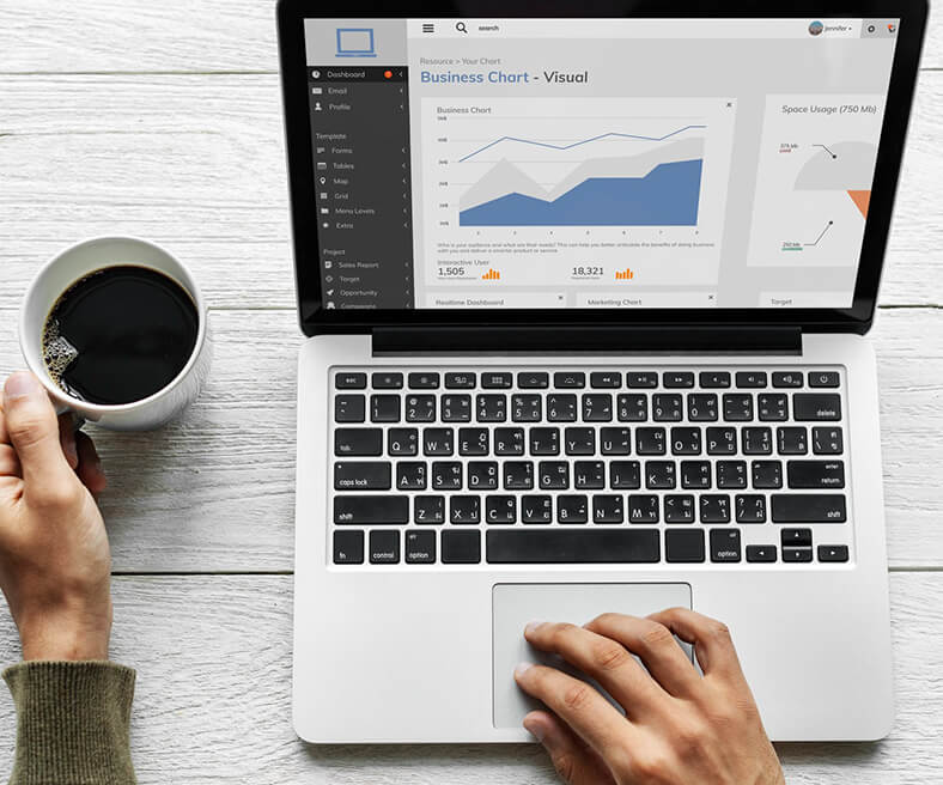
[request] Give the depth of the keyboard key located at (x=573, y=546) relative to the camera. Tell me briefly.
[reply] Roughly 794 mm.
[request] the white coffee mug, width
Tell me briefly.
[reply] Just about 94 mm.
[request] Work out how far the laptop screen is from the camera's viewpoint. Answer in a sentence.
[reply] I'd say 756 mm.
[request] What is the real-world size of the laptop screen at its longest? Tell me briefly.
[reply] close to 280 mm
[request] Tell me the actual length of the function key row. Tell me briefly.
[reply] Around 269 mm long.
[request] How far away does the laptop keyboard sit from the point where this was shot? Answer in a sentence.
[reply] It's roughly 799 mm from the lens.
